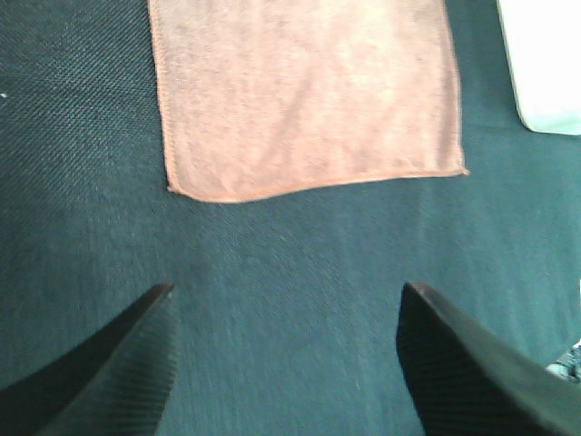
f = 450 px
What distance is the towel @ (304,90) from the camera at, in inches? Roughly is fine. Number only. 14
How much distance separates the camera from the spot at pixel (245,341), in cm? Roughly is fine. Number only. 28
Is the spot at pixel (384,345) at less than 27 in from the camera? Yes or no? Yes.
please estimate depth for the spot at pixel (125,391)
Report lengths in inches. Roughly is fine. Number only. 3
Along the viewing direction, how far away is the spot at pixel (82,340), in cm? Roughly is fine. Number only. 22
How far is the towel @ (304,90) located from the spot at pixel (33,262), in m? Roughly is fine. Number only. 0.22
